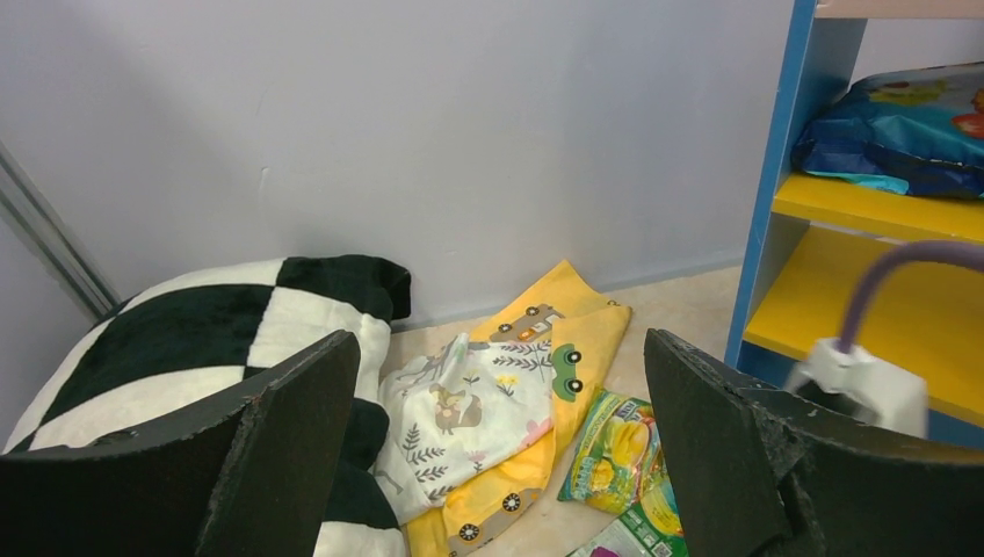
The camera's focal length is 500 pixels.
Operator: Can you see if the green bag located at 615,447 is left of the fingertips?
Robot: nope
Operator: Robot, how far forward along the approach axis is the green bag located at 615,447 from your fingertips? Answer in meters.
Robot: 0.111
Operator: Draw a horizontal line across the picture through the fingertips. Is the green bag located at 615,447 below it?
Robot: yep
